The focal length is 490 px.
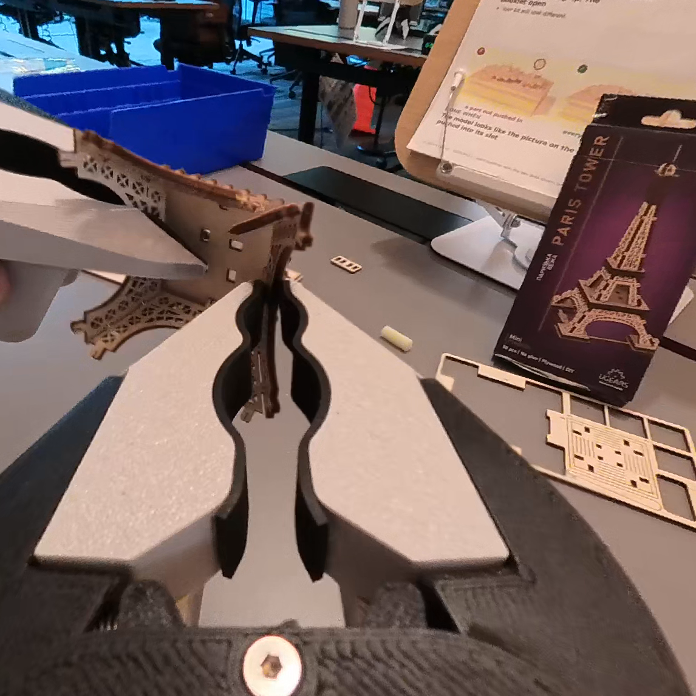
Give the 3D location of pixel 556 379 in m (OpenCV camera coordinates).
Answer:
(0.144, 0.020, 0.388)

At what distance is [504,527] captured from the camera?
73 millimetres

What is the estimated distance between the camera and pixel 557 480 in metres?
0.322

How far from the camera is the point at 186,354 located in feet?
0.316

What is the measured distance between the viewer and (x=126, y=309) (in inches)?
5.88

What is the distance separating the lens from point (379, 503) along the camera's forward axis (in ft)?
0.241

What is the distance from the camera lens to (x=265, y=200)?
13.4 centimetres

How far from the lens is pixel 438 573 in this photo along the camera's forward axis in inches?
2.64

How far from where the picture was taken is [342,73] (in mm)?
2024

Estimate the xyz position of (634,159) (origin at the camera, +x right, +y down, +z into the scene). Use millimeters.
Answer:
(190, -132, 369)

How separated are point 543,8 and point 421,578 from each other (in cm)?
50.0

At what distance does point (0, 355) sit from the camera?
30.9 cm

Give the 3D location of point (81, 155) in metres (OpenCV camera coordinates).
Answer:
(-0.075, -0.054, 0.123)
